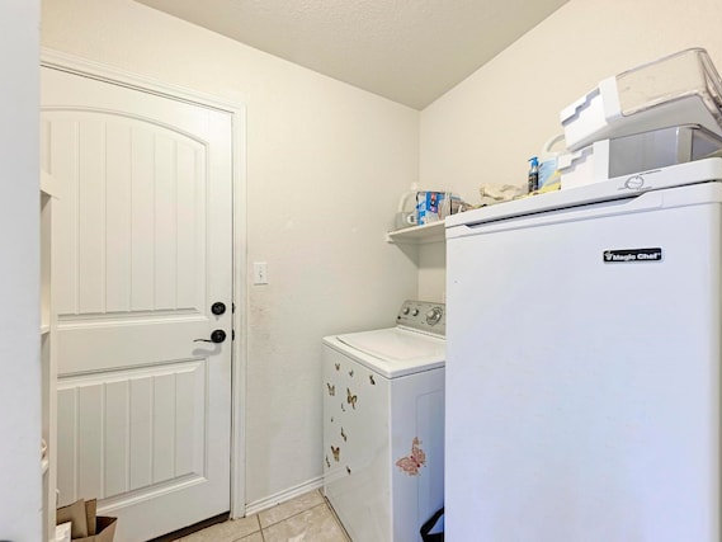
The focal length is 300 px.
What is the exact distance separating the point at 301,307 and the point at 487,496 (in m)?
1.25

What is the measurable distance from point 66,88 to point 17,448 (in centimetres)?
149

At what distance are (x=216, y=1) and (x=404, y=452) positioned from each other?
2.07m

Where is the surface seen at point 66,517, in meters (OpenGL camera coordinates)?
(-1.04, -0.87, -1.12)

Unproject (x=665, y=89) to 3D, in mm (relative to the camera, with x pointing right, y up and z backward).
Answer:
(733, 435, -703)

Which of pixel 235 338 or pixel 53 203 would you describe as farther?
pixel 235 338

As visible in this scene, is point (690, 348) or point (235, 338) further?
point (235, 338)

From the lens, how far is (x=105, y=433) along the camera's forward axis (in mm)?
1353

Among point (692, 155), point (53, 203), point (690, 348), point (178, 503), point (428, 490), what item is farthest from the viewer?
point (178, 503)

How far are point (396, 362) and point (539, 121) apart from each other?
1339 mm

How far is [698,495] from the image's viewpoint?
1.59ft

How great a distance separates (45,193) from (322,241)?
1.19 m

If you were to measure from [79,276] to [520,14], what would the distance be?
2274 millimetres

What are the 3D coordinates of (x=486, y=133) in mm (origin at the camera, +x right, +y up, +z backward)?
(732, 792, -1734)

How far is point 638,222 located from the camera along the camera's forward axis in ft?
1.83

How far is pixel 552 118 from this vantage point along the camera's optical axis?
55.0 inches

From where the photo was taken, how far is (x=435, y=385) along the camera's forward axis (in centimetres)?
125

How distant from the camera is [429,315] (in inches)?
70.4

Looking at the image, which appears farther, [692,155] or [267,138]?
[267,138]

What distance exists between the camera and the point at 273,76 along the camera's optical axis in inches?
67.1

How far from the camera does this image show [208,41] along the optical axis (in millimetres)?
1539

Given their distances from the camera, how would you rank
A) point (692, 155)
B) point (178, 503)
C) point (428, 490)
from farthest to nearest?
point (178, 503) → point (428, 490) → point (692, 155)

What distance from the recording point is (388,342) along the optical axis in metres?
1.62
